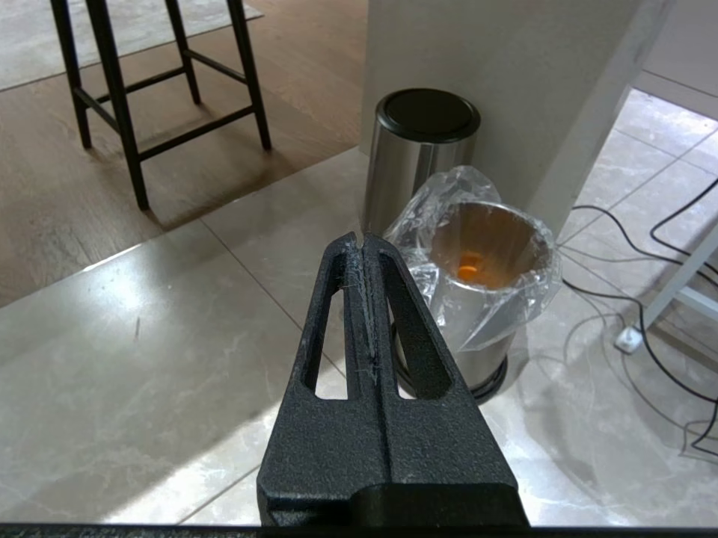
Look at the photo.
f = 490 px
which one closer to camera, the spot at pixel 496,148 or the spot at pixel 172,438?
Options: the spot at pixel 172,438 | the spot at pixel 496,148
the spot at pixel 172,438
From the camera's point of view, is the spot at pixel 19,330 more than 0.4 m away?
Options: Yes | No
Yes
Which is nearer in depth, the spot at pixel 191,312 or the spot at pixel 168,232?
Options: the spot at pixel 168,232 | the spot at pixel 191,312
the spot at pixel 191,312
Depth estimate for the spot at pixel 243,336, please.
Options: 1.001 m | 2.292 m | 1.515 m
1.001 m
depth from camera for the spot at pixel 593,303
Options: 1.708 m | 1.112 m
1.112 m
